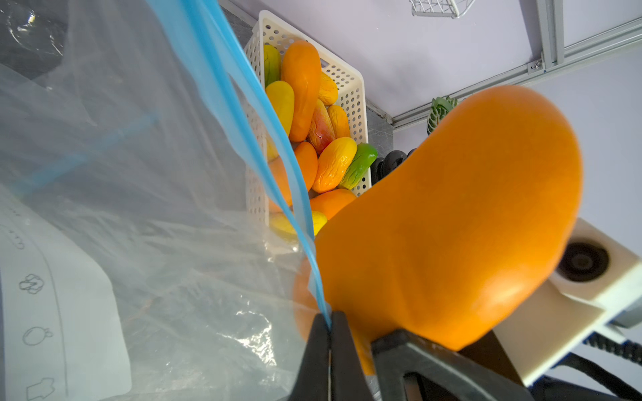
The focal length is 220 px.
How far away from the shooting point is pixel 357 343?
94 millimetres

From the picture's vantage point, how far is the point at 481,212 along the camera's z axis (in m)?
0.079

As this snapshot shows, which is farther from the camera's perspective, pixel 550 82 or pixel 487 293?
pixel 550 82

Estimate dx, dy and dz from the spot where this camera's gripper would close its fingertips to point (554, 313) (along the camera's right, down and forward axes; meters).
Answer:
(0.108, 0.000, 0.010)

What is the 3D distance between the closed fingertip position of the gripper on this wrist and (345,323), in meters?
0.013

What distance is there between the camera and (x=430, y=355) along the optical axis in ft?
0.262

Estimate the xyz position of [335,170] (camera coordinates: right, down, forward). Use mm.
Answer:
(23, -49, 430)

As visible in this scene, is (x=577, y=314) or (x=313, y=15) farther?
(x=313, y=15)

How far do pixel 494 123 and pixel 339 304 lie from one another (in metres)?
0.089

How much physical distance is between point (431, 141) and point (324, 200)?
1.118ft

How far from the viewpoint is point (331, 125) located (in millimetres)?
449

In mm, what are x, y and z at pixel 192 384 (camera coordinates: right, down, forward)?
(-160, 213, 274)

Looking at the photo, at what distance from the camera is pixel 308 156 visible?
406mm

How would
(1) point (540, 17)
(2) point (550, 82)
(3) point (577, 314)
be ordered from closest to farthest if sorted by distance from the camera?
1. (3) point (577, 314)
2. (1) point (540, 17)
3. (2) point (550, 82)

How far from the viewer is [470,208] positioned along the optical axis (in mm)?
81

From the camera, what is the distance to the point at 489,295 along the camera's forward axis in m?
0.078

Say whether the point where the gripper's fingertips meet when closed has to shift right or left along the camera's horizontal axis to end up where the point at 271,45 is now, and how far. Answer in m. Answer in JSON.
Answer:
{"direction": "left", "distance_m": 0.090}

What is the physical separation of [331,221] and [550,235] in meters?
0.083

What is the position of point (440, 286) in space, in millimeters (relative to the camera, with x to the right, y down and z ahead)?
(42, 30, 81)

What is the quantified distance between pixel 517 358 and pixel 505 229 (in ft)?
0.252

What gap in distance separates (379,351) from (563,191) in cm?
8.0

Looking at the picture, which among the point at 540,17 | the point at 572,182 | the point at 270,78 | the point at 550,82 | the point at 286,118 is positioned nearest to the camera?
the point at 572,182

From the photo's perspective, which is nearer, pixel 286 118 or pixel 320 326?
pixel 320 326

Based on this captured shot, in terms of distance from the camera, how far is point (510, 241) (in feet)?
0.247

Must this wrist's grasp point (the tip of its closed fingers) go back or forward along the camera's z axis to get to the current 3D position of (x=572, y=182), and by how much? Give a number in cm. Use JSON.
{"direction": "back", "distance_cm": 2.2}

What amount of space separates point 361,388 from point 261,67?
38.0 cm

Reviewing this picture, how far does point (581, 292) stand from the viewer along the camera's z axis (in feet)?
0.302
